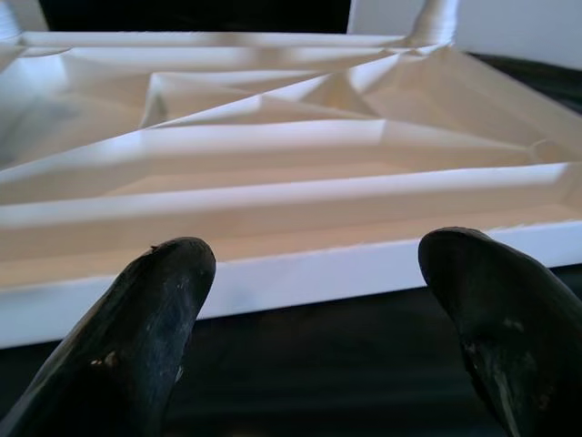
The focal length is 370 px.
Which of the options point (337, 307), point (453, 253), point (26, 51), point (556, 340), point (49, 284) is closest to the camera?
point (556, 340)

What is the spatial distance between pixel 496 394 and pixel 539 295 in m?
0.021

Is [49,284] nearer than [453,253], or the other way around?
[453,253]

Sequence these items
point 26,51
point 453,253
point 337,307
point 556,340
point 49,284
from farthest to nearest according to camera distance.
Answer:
point 26,51
point 337,307
point 49,284
point 453,253
point 556,340

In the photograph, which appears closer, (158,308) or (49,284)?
(158,308)

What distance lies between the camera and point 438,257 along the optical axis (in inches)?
3.62

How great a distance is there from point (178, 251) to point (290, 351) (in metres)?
0.102

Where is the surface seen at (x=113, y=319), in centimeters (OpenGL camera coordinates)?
(-3.0, -1.8, -6.2)

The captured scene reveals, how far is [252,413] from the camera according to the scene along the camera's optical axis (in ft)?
0.484

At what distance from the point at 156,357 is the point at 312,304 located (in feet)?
0.413

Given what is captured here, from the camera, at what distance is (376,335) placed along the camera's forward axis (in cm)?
17.7

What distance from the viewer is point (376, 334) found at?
177mm

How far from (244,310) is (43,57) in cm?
23.4

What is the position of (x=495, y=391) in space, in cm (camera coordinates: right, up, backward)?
(3.8, -3.3, -6.9)

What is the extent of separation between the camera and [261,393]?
0.154 metres

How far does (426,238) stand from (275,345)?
0.100 meters

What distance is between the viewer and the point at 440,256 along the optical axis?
0.091 m

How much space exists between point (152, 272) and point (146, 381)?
2.0 cm

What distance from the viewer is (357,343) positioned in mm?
173

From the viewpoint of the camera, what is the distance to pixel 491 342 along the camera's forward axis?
0.070 meters

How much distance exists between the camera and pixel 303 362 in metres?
0.165

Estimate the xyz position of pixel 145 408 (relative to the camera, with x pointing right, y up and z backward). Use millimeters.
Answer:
(-25, -34, -64)

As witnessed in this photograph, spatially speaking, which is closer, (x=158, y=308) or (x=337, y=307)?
(x=158, y=308)
